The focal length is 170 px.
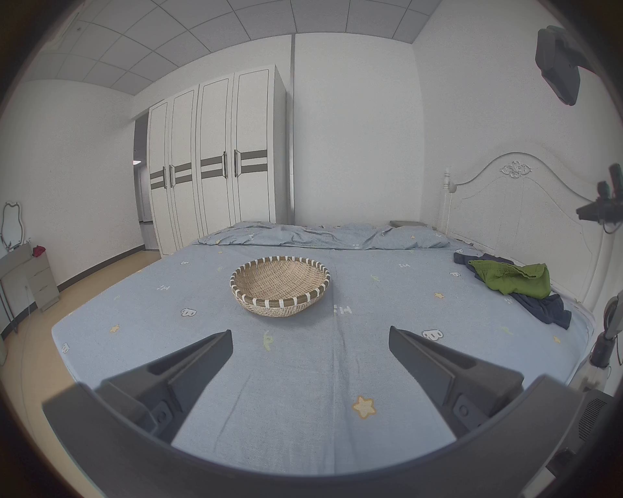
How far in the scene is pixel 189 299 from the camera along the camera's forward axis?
432mm

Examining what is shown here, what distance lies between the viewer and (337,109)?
5.029ft

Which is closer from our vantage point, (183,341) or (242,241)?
(183,341)

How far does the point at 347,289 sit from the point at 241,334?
0.33 metres

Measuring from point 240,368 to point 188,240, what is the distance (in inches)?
70.98

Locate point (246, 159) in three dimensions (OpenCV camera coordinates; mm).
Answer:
(-555, -773, 1289)

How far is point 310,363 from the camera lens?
0.881ft

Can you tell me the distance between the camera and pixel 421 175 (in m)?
1.69

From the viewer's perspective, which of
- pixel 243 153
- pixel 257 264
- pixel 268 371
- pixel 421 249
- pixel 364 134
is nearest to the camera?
pixel 268 371

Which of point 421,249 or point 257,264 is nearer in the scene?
point 257,264

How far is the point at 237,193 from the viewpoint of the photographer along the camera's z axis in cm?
138.8

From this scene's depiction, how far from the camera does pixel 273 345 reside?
30.6 centimetres

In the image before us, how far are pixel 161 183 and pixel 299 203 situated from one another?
1579 millimetres

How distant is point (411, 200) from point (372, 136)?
86.6 centimetres

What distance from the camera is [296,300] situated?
1.101 ft

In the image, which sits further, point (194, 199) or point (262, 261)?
point (194, 199)

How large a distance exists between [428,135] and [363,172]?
0.90m

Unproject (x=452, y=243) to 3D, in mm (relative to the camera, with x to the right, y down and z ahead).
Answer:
(983, -42, 964)

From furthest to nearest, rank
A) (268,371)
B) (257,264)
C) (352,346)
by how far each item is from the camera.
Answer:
1. (257,264)
2. (352,346)
3. (268,371)

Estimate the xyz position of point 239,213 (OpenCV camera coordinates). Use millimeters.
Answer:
(-652, -328, 1449)

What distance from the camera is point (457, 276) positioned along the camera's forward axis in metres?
0.55

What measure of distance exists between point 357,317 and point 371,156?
6.080 ft

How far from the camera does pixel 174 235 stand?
155.9cm
